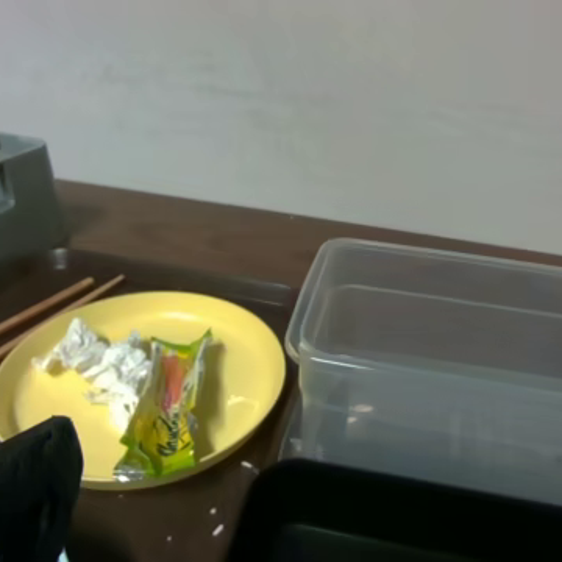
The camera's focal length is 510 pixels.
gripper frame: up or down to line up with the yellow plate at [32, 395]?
Down
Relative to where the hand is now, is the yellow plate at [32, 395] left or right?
Left
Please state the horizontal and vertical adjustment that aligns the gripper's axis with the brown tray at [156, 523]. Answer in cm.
Left 8.7 cm / down 15.3 cm
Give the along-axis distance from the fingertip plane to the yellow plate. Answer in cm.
Approx. 19.3 cm
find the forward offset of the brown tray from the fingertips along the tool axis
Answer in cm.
Approx. 11.3 cm
